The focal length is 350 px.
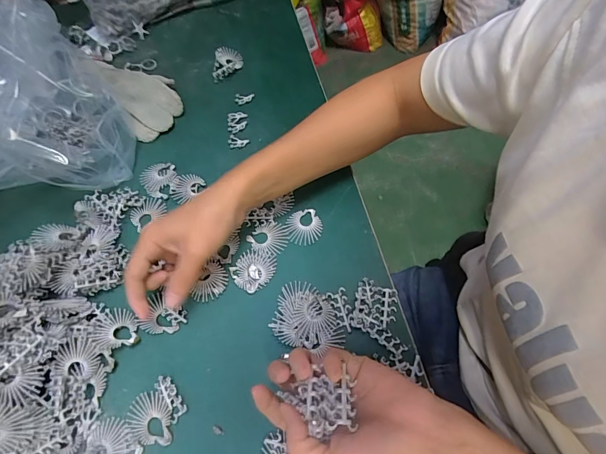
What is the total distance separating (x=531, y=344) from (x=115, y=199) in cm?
42.8

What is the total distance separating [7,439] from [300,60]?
546 millimetres

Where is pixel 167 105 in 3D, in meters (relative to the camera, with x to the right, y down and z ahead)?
(-0.182, -0.164, 0.475)

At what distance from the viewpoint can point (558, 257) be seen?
0.730 feet

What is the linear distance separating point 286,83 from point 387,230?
0.818 m

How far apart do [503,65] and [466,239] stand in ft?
1.311

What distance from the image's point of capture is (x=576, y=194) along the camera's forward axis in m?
0.217

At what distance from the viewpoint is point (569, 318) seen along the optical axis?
211 mm

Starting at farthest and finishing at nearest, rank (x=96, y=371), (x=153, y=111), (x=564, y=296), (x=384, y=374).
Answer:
(x=153, y=111) > (x=96, y=371) > (x=384, y=374) > (x=564, y=296)

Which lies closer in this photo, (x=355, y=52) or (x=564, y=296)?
(x=564, y=296)

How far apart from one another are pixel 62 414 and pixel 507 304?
36.8 centimetres

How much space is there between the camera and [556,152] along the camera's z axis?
0.226 meters

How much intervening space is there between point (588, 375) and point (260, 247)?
280mm

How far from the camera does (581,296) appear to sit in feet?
0.684

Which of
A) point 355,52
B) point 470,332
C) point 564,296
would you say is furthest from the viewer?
point 355,52

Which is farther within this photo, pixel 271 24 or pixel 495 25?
pixel 271 24

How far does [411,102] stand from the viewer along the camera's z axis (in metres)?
0.346

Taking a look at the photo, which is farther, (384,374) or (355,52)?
(355,52)

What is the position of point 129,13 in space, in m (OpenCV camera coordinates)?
(-0.276, -0.340, 0.560)

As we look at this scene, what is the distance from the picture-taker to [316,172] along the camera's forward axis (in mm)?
360

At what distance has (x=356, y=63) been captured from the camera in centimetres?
178.0

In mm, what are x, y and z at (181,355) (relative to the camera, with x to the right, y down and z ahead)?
(-114, 121, 331)

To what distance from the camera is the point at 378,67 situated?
5.908 feet
